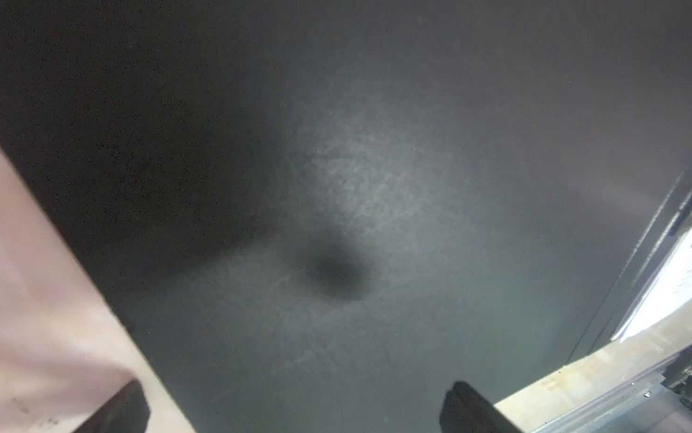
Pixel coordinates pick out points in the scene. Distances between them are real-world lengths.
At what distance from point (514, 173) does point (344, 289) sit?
6.5 centimetres

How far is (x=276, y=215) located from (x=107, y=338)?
0.052 metres

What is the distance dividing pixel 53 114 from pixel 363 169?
6.4 cm

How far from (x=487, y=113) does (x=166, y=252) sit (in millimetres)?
89

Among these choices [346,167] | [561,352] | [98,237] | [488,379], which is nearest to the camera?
[98,237]

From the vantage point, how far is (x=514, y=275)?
14.7cm

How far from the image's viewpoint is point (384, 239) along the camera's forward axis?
99 mm

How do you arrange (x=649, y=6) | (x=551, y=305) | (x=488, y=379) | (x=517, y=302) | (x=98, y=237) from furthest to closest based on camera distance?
(x=488, y=379) → (x=551, y=305) → (x=517, y=302) → (x=649, y=6) → (x=98, y=237)

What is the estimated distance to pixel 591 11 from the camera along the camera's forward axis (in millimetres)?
91

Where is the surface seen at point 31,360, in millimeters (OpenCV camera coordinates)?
(-75, 32, 63)

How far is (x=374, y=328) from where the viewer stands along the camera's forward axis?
12.1cm

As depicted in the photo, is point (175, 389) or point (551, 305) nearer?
point (175, 389)

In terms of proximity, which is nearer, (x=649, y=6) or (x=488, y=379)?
(x=649, y=6)

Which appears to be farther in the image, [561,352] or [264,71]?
[561,352]

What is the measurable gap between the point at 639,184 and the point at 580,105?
0.235 feet

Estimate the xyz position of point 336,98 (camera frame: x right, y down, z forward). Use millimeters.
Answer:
(-3, -24, 69)

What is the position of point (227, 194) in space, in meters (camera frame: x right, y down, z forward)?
(-0.027, -0.005, 0.067)

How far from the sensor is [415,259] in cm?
11.0

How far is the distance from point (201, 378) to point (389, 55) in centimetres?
9.8

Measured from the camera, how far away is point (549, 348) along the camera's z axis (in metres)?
0.221

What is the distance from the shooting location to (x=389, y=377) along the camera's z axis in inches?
5.74

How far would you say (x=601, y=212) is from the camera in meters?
0.152

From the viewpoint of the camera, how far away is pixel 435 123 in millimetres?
85
